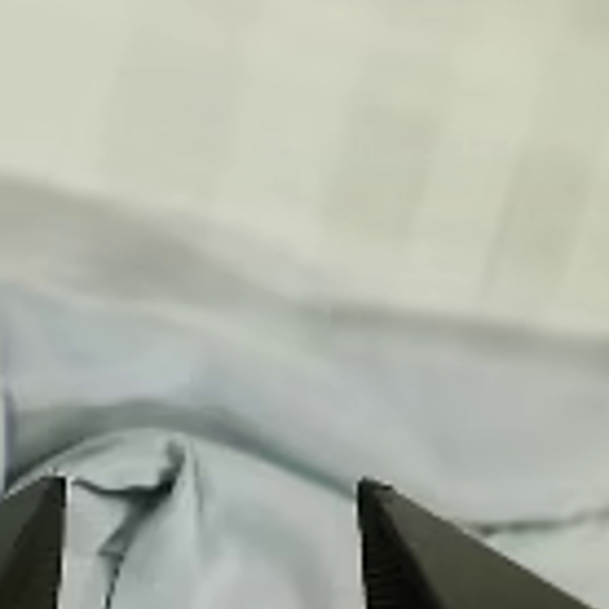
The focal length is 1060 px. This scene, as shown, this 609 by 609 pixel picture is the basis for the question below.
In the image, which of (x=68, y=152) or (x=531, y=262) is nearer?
(x=68, y=152)

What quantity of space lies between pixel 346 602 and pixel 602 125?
0.198 meters

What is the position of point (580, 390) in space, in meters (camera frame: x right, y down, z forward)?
(0.111, 0.035, 0.434)

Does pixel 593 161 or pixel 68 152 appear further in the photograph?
pixel 593 161

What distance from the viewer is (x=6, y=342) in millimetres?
290

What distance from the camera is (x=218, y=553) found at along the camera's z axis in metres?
0.356

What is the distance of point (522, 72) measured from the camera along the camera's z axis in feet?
1.205

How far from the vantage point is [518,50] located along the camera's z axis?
364mm

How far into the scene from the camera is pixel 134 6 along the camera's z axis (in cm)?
28.0

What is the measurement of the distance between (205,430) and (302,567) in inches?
2.92

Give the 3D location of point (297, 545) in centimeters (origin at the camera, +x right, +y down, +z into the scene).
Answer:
(-0.2, 8.5, 37.4)

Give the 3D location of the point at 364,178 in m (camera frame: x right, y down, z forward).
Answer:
(0.019, -0.040, 0.343)

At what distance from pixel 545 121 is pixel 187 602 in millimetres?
207

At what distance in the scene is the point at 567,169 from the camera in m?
0.393

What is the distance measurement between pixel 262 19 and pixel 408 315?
11.9cm

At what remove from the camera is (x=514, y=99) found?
368 mm

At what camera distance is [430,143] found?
35.3cm

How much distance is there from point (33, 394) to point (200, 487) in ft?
0.242

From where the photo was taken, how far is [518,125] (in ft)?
1.222
